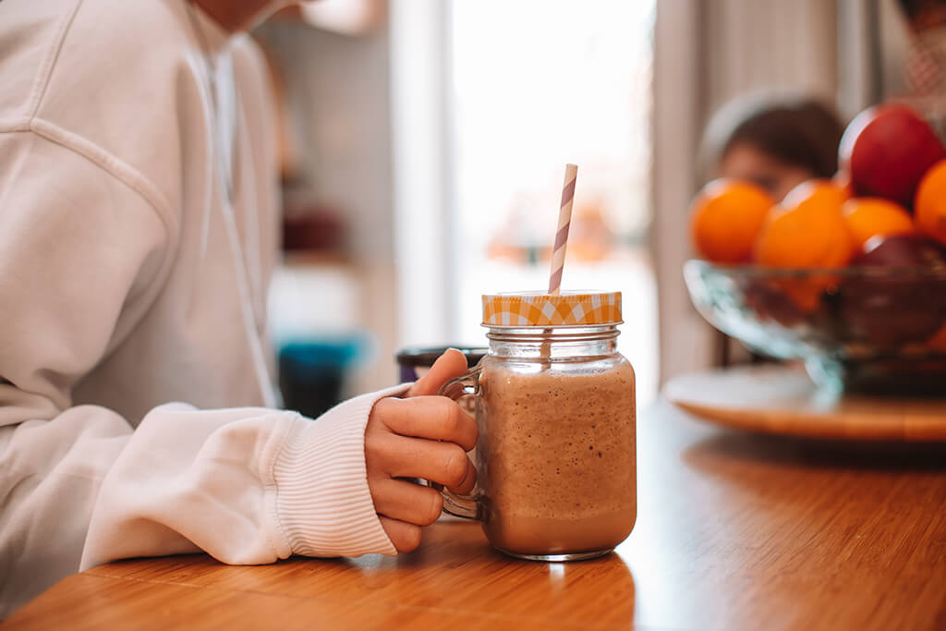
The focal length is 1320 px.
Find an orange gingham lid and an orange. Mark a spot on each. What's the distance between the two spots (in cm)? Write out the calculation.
Orange gingham lid: pixel (551, 309), depth ≈ 65.6 cm
Orange: pixel (806, 239), depth ≈ 90.4 cm
Gap across the image ≈ 19.5 cm
Depth gap = 90.4 − 65.6 = 24.8 cm
Straight-line distance = √(gap across the image² + depth gap²) = √(19.5² + 24.8²) = 31.5 cm
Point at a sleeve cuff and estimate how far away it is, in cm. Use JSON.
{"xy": [329, 483], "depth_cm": 66.9}
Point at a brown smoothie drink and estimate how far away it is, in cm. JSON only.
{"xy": [556, 456], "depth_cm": 65.5}
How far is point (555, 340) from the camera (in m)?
0.67
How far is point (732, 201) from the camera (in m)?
1.00
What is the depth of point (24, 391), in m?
0.75
